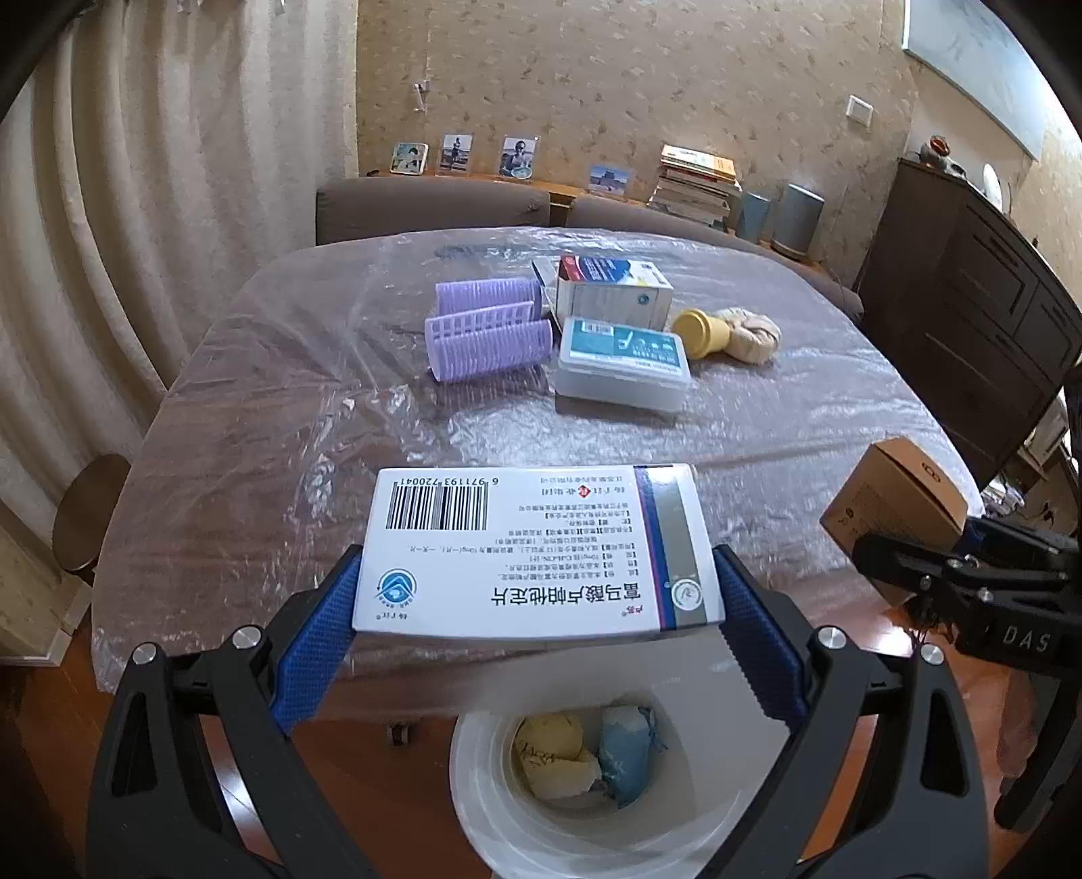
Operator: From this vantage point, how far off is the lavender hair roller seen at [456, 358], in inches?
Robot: 9.1 in
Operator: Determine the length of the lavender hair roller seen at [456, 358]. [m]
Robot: 0.074 m
